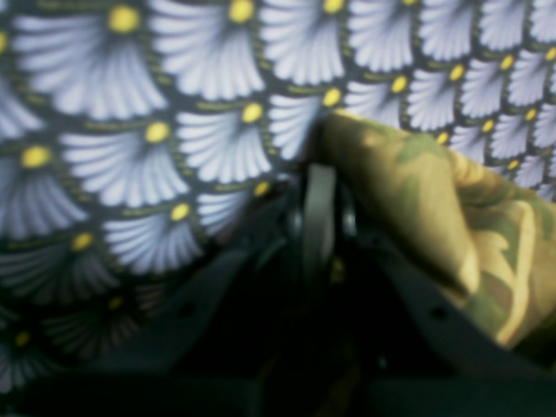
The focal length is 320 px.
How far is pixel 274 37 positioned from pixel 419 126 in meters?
0.070

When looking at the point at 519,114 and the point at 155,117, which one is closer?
the point at 155,117

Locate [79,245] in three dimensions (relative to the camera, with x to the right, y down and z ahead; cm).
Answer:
(-5.9, 1.1, 10.1)

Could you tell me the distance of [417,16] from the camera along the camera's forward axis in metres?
0.105

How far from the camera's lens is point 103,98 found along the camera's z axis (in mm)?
86

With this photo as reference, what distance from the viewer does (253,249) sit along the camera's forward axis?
8.5 centimetres

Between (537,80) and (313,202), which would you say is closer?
(313,202)

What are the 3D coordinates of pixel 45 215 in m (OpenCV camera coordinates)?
(-0.064, 0.002, 0.094)

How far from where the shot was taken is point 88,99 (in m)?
0.085

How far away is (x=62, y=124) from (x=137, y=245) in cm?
4.1

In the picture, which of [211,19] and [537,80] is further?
[537,80]

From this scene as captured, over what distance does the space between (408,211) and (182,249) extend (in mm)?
76

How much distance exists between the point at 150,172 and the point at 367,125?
0.068 meters

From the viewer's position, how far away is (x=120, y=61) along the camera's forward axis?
0.084 m

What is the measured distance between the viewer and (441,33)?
11.1cm

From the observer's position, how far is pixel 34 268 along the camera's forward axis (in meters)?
0.100

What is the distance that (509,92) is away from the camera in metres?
0.135

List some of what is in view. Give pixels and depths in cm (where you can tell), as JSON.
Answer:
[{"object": "tablecloth", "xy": [108, 145], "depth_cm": 9.2}, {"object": "T-shirt", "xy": [514, 248]}]
